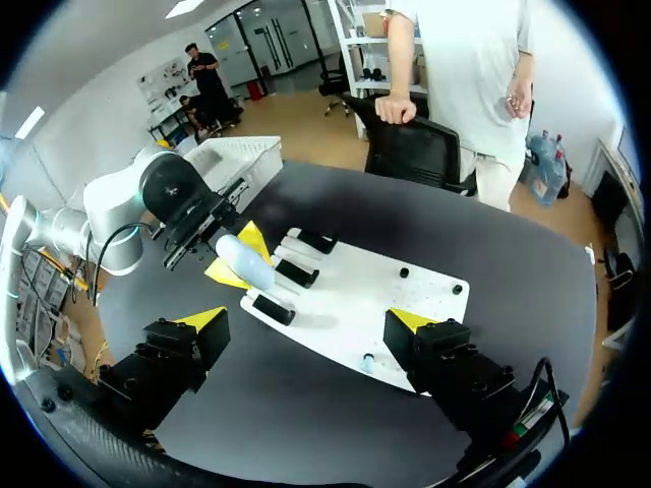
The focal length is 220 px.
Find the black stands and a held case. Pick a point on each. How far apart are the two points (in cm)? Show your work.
Black stands: pixel (296, 272), depth ~ 28.8 cm
Held case: pixel (243, 262), depth ~ 15.0 cm
Gap in the image plane ~ 4.1 cm
Depth gap = 28.8 - 15.0 = 13.8 cm
Total distance = sqrt(gap in the image plane**2 + depth gap**2) = sqrt(4.1**2 + 13.8**2) = 14.4 cm
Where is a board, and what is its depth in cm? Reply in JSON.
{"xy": [356, 305], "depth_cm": 26.4}
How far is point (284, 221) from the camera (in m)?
0.40
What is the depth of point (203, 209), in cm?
20.1
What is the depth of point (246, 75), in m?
3.60
